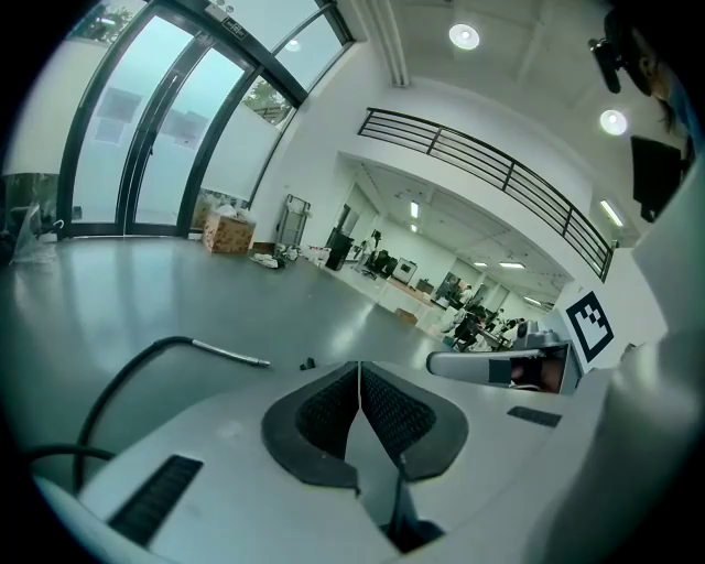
Operator: please estimate depth for the spot at x=462, y=199
Answer in m.
Robot: 2.39 m
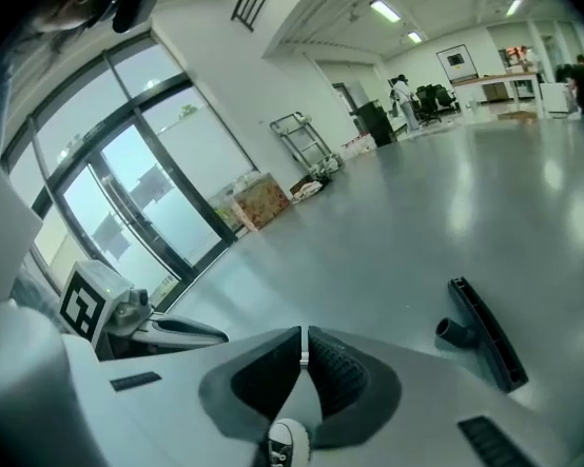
Operator: please estimate depth for the spot at x=222, y=218
Answer in m.
Robot: 2.21 m
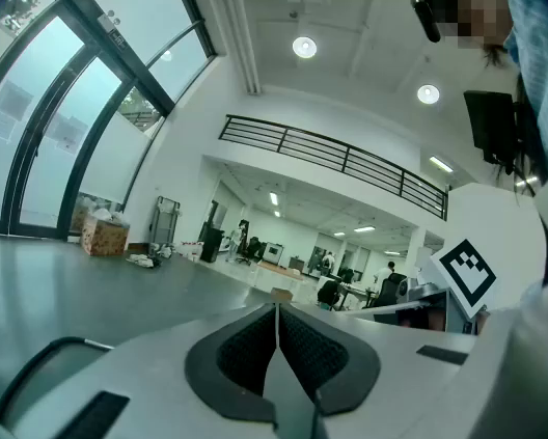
Operator: please estimate depth for the spot at x=327, y=153
Answer in m.
Robot: 3.28 m
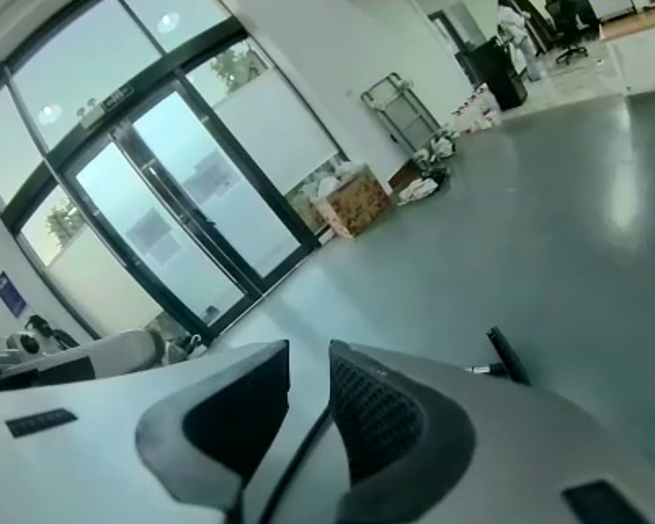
Operator: please estimate depth for the spot at x=129, y=353
Answer in m.
Robot: 0.16 m
